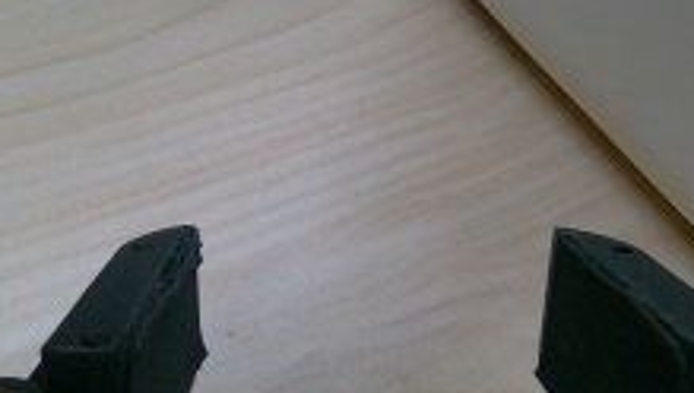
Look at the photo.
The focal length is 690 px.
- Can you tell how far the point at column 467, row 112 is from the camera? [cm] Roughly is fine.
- 19 cm.
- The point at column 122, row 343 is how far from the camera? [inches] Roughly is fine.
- 3 in.
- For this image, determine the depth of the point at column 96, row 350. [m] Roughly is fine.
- 0.07 m.
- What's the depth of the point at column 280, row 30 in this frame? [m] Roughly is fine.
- 0.20 m.
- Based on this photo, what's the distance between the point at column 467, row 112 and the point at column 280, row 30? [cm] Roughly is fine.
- 6 cm.
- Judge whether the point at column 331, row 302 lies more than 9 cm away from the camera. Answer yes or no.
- Yes.
